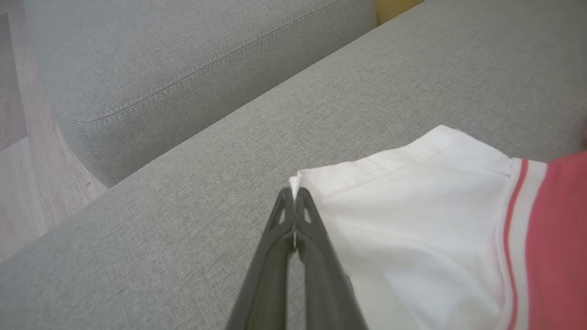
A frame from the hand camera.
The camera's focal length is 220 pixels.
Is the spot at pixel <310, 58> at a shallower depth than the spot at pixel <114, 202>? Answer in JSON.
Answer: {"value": false}
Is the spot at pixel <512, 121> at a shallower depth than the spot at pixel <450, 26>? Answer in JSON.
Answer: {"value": true}
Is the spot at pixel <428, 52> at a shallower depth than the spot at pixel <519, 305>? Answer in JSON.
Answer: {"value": false}
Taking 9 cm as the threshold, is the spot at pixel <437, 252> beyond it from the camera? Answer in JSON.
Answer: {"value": true}
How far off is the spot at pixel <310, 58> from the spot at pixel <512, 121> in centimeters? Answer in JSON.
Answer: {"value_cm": 28.6}
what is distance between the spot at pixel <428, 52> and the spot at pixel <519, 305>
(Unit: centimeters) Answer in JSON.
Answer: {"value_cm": 21.7}
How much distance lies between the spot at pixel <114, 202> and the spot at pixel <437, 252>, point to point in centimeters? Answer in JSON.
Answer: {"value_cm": 22.6}
